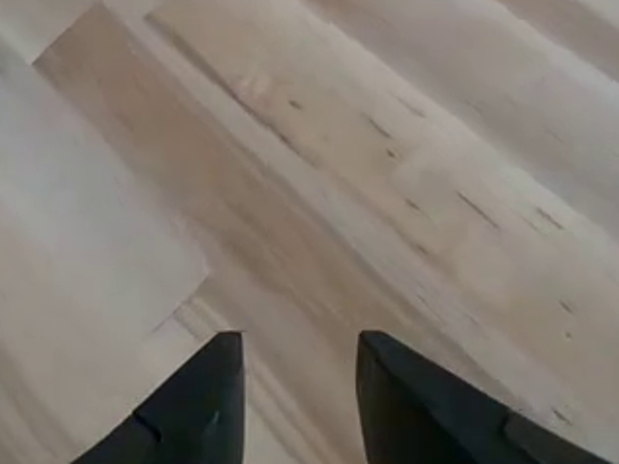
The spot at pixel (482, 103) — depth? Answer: 22.5 cm
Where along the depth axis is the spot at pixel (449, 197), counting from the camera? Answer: 21.6 cm
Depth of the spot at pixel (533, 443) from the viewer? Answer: 7.0 cm
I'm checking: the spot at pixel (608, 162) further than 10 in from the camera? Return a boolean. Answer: false
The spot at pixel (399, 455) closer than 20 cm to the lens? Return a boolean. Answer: true
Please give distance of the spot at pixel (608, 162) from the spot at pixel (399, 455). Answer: 16.2 cm
